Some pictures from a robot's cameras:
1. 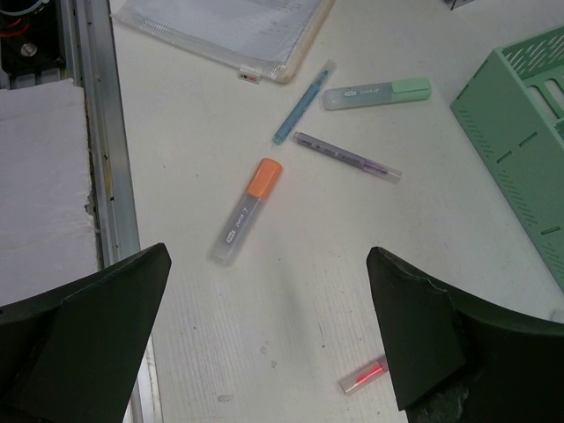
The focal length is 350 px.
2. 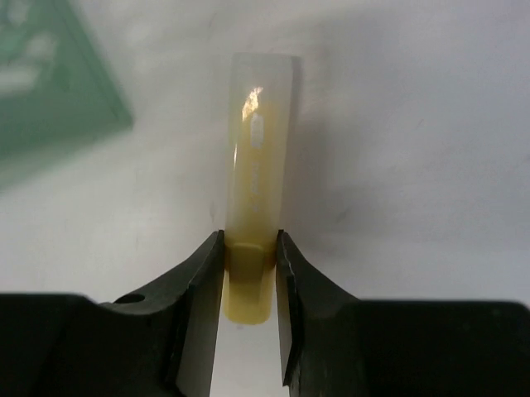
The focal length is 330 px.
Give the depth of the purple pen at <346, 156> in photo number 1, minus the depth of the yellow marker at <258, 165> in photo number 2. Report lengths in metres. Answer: 0.227 metres
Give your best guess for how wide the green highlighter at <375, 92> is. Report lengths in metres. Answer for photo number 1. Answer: approximately 0.024 metres
